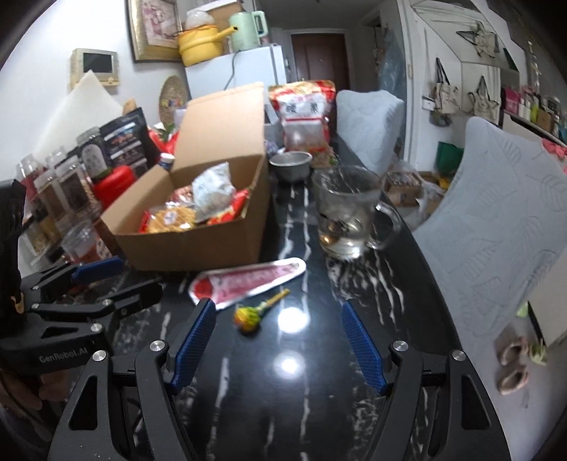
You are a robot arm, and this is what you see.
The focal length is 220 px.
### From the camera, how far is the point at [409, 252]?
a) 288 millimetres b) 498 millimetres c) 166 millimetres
a

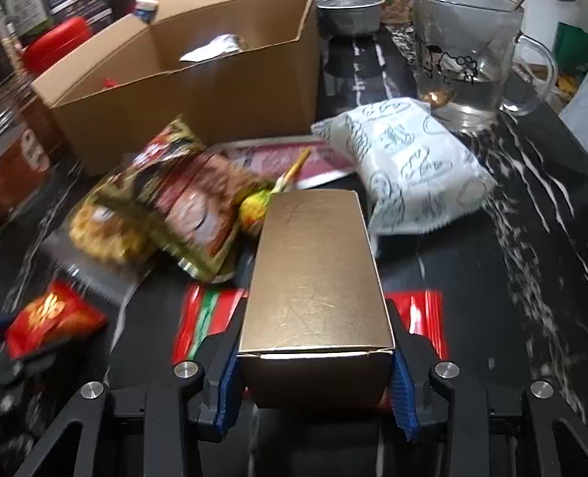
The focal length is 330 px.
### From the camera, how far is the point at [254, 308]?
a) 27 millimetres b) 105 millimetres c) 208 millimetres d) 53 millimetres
b

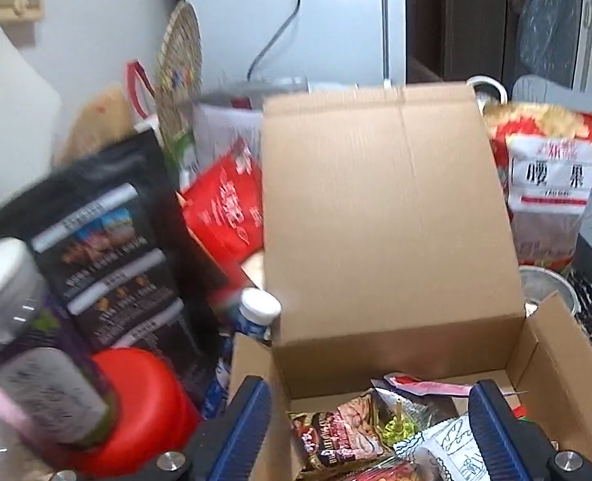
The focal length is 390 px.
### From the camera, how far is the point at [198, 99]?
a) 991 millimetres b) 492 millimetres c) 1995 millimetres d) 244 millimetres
b

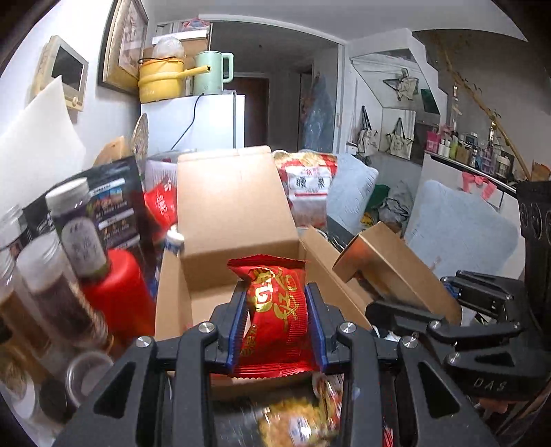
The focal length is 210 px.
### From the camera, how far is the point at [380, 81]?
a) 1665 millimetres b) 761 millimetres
a

